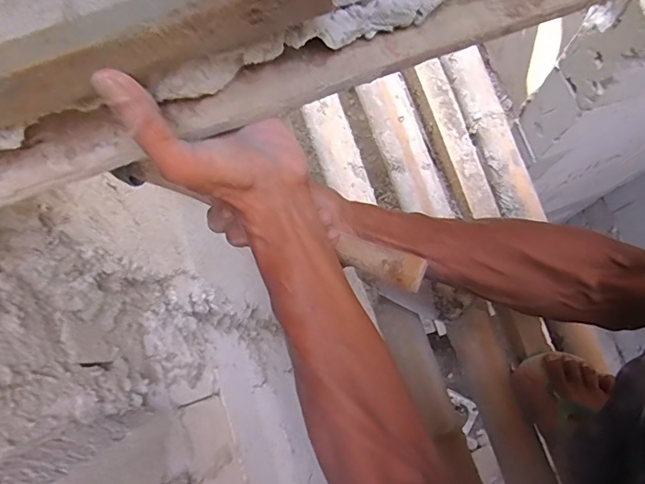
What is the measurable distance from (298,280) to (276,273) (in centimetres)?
1.6

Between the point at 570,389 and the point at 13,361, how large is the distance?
1.897 ft

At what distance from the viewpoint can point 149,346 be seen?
665 millimetres

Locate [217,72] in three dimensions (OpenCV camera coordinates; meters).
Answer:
(-0.071, -0.118, 0.335)

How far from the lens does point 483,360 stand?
0.578 meters

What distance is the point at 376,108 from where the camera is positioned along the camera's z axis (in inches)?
24.74

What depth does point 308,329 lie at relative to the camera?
0.328 m

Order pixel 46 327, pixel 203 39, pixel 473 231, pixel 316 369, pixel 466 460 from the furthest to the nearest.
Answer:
pixel 466 460
pixel 46 327
pixel 473 231
pixel 316 369
pixel 203 39

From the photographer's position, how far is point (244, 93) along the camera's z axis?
0.356 meters

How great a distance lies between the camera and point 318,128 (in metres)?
0.645

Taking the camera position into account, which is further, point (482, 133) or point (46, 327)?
point (482, 133)

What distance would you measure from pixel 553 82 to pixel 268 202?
0.620 m

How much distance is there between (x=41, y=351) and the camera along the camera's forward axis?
46.4 centimetres

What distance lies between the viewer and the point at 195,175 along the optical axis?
0.321 meters

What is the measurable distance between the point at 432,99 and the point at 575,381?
0.408 meters

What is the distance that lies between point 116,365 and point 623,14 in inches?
28.95

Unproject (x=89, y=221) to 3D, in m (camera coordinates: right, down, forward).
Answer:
(-0.269, -0.024, 0.582)

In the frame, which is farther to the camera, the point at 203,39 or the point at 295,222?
the point at 295,222

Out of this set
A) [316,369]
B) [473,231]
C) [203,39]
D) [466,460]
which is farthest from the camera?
[466,460]

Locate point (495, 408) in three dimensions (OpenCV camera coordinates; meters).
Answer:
(0.221, 0.212, 0.569)

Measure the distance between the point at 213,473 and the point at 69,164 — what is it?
543mm

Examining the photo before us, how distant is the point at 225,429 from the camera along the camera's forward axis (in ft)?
2.696

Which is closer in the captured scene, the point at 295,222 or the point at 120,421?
the point at 295,222
